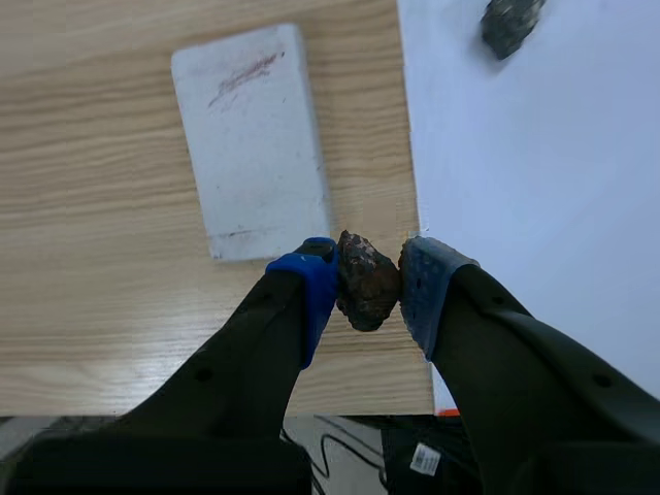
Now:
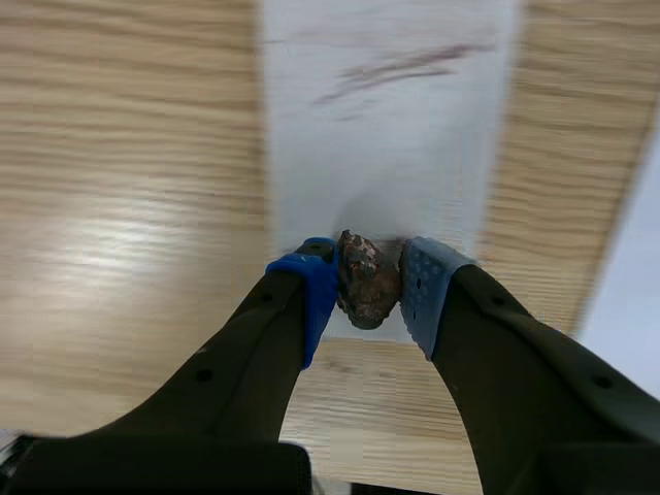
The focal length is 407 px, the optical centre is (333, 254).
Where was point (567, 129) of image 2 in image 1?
[355, 89]
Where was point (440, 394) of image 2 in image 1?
hidden
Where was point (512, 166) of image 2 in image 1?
[331, 120]
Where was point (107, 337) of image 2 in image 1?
[102, 313]
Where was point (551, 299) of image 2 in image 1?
[392, 209]
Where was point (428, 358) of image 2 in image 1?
on the gripper
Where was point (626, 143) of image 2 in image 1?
[393, 89]
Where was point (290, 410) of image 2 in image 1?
hidden
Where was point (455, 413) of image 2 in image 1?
hidden
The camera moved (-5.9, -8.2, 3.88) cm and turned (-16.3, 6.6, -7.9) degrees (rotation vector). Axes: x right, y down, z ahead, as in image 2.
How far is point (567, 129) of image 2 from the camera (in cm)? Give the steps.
In image 1: (355, 89)
Lens distortion: small
With the camera's turn undone = (355, 89) rotated by (16.3, -6.6, 7.9) degrees = (343, -65)
Disparity in x = 343 - 567 = -224 px
Pixels from centre = 343 - 333 = 10 px
Depth = (focal length * move right - pixels from centre * move ahead) / disparity = (407 * (-5.9) - 10 * 3.88) / (-224) = (-2401.3 - 38.8) / (-224) = -2440.1 / (-224) = 10.9 cm
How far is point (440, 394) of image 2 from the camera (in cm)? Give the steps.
In image 1: hidden, so can't triangulate
Depth ~ 15.5 cm
